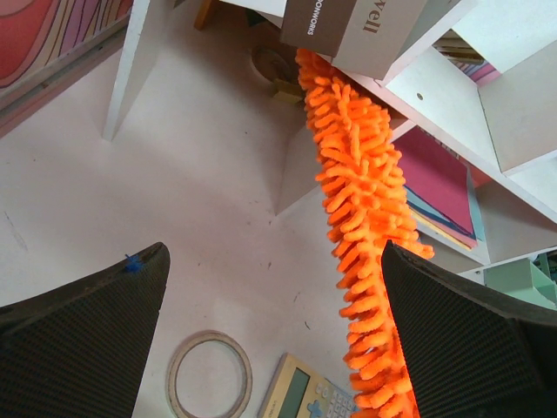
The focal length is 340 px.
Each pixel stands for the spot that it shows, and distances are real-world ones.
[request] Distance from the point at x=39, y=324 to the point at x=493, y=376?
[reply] Roughly 0.095 m.
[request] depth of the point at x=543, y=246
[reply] I'd say 0.474 m.
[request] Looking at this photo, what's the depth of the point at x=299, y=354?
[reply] Approximately 0.425 m.
